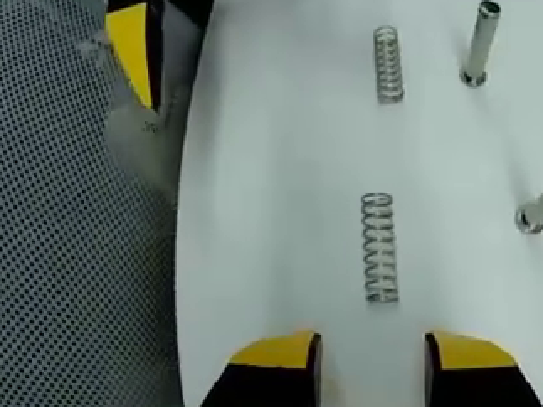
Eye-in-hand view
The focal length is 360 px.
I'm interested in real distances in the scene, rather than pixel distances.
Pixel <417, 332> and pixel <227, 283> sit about 98 mm from each other.
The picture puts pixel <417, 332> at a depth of 144 mm.
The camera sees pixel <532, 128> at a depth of 156 mm.
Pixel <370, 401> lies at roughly 140 mm from the camera.
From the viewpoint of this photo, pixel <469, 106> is 173 mm away.
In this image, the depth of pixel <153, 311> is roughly 212 mm.
